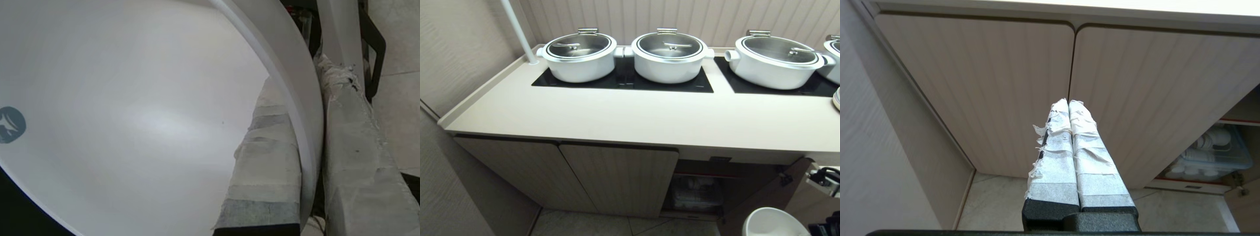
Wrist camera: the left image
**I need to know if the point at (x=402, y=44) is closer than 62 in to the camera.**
yes

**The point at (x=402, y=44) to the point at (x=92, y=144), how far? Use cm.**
99.4 cm

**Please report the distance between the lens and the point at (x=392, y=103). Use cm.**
106.7 cm

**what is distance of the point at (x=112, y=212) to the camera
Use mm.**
189 mm

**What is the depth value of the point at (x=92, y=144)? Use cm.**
19.1 cm

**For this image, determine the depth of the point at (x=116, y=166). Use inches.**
7.6 in

